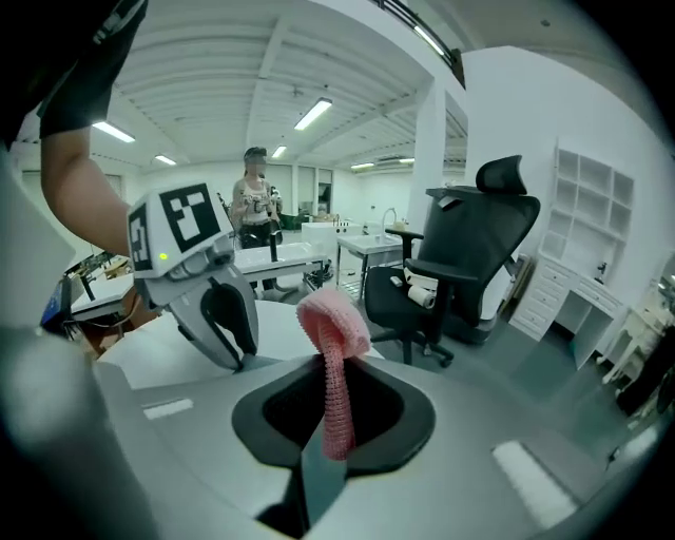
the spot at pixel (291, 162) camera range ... 4.68 m
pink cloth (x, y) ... (334, 328)
